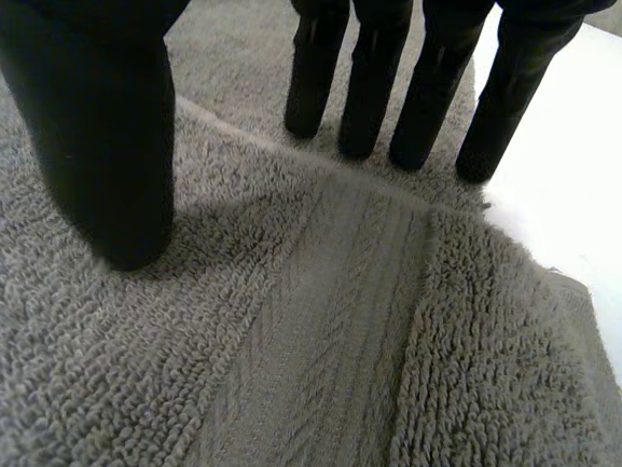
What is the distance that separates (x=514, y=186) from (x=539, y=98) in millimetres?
127

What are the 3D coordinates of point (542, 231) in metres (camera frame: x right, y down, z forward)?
(0.099, -0.001, 0.180)

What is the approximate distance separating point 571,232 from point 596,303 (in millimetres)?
41

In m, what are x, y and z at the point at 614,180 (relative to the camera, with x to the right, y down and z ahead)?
(0.161, -0.028, 0.221)

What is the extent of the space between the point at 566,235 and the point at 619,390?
0.07 metres

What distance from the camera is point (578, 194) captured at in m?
0.21

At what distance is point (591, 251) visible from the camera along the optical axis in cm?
17.5

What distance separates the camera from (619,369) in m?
0.13

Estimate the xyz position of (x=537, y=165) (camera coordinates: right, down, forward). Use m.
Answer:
(0.118, -0.036, 0.220)

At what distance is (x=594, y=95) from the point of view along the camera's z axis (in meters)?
0.32

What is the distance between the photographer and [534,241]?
0.572 feet

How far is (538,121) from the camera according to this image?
0.26m

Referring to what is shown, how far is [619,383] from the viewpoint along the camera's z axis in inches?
5.07

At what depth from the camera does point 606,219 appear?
0.19m

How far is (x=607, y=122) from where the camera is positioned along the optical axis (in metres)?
0.28
